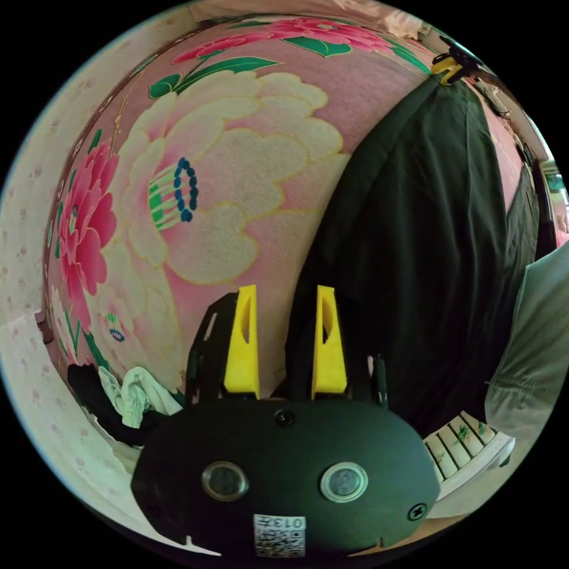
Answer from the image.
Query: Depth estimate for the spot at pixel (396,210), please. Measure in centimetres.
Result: Around 13.4 centimetres.
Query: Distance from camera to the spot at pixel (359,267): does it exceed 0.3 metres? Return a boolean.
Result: false
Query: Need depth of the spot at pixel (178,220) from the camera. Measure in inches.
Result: Its depth is about 6.4 inches.
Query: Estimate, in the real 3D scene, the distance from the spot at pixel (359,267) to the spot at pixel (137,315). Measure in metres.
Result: ~0.306 metres
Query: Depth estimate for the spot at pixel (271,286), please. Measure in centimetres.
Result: About 16.3 centimetres from the camera.
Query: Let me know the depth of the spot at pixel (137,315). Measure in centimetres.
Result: I'd estimate 19.2 centimetres.
